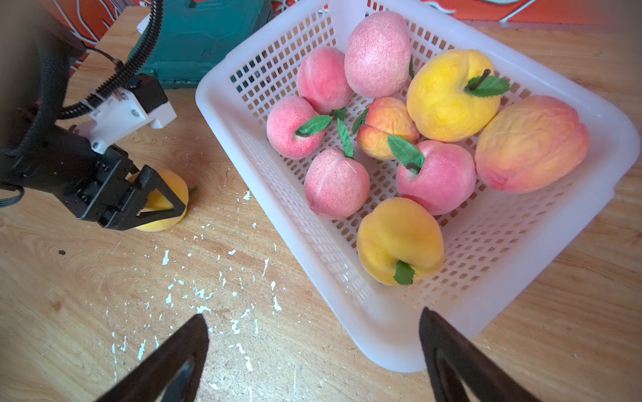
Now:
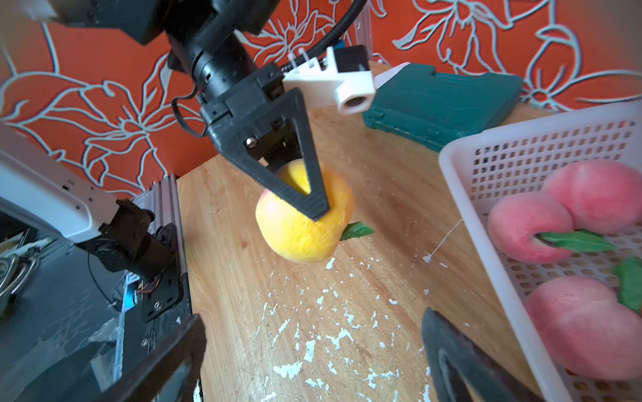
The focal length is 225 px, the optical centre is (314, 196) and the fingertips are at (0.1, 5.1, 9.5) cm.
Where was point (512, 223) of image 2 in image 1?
[276, 132]
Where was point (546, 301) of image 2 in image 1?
[308, 182]
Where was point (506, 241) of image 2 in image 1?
[281, 148]
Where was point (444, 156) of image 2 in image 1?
[199, 96]
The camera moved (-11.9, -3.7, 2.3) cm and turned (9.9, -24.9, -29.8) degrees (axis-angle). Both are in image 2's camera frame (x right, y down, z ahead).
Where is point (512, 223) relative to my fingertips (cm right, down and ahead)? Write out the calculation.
Same point in image 1: (276, 132)
Lens distortion: small
Corrected for the turn = (276, 132) rotated by (-9.9, 24.9, 29.8) degrees = (399, 184)
Parallax in x = 399 - 512 = -113 px
Pixels from centre = 399 - 314 = 85 px
Depth = (focal length × move right - pixels from centre × move ahead) / parallax = (225 × (-11.9) - 85 × 2.3) / (-113) = (-2677.5 - 195.5) / (-113) = -2873 / (-113) = 25.4 cm
Right of the camera ≈ 22.4 cm
Down from the camera ≈ 2.9 cm
Offset = (right, down, depth) - fingertips = (22.4, 2.9, 25.4) - (0.1, 5.1, 9.5) = (22.3, -2.2, 15.9) cm
Between the fingers? no
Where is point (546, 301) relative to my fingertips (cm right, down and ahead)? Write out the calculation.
Same point in image 1: (308, 182)
Lens distortion: small
Corrected for the turn = (308, 182) rotated by (-9.9, 24.9, 29.8) degrees = (405, 246)
Parallax in x = 405 - 546 = -141 px
Pixels from centre = 405 - 314 = 91 px
Depth = (focal length × move right - pixels from centre × move ahead) / parallax = (225 × (-11.9) - 91 × 2.3) / (-141) = (-2677.5 - 209.3) / (-141) = -2886.8 / (-141) = 20.5 cm
Right of the camera ≈ 21.2 cm
Down from the camera ≈ 8.9 cm
Offset = (right, down, depth) - fingertips = (21.2, 8.9, 20.5) - (0.1, 5.1, 9.5) = (21.1, 3.8, 11.0) cm
Between the fingers? no
